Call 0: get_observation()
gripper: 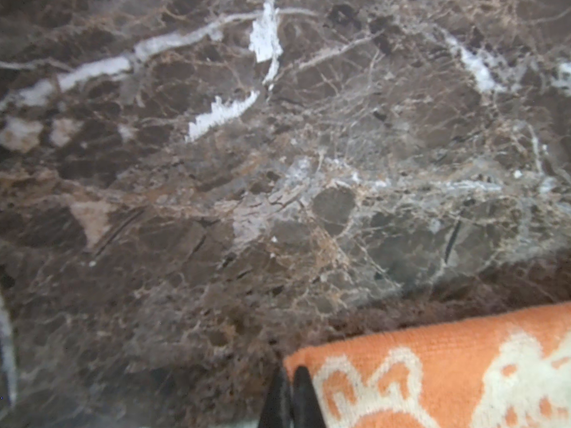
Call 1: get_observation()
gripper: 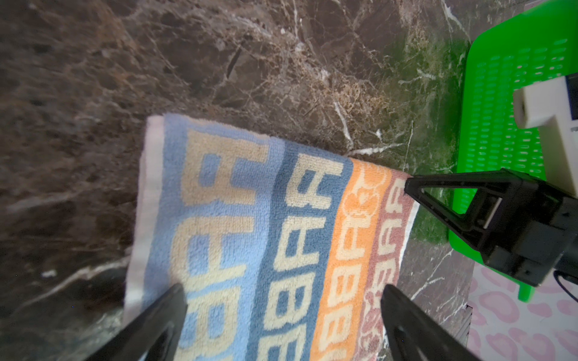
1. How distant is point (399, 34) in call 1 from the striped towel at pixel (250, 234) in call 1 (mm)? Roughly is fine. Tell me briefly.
Roughly 211 millimeters.
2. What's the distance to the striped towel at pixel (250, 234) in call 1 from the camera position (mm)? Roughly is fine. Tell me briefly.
The camera is 118 millimeters from the striped towel at pixel (250, 234) in call 1.
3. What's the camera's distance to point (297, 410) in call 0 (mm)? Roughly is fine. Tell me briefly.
About 72 millimeters.
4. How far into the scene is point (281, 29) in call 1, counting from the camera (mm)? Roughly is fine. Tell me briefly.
120 millimeters, roughly.
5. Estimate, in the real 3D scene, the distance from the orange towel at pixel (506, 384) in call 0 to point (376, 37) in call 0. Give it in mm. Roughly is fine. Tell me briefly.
About 132 millimeters.
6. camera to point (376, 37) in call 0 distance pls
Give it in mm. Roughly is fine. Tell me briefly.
It's roughly 109 millimeters from the lens.
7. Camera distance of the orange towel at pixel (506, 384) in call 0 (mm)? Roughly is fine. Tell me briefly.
Depth: 101 millimeters.
